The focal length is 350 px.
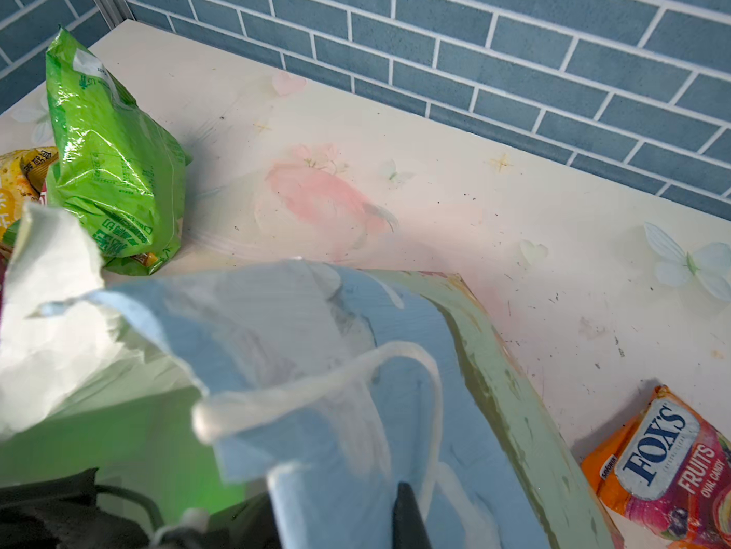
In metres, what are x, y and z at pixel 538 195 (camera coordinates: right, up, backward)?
(0.227, 0.094, -0.452)

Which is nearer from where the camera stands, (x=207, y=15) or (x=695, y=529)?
(x=695, y=529)

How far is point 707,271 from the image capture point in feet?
1.308

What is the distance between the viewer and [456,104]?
511mm

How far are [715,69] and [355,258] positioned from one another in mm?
416

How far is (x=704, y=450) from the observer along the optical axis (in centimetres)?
26.6

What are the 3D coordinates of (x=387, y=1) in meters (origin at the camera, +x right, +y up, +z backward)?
(0.030, 0.315, -0.457)

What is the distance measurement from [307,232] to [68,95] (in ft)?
0.763

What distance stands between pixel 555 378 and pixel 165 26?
79.3cm

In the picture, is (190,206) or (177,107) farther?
(177,107)

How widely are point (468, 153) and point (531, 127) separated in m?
0.094

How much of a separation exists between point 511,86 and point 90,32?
0.688m

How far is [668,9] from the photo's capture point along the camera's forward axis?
13.42 inches

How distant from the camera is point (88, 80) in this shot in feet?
1.077

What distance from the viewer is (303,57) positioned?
57.0 centimetres

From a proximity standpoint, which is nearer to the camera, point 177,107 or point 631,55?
point 631,55

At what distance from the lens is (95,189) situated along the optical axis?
32.7 centimetres

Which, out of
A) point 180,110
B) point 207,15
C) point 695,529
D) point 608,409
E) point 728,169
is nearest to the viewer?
point 695,529

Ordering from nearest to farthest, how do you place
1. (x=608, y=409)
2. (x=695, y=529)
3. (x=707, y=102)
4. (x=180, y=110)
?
(x=695, y=529) < (x=608, y=409) < (x=707, y=102) < (x=180, y=110)

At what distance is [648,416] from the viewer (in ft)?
0.971

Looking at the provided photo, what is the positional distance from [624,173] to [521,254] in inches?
8.23

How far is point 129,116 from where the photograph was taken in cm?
35.5

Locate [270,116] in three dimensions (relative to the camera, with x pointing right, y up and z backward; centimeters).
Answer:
(-13.4, 20.8, -52.3)
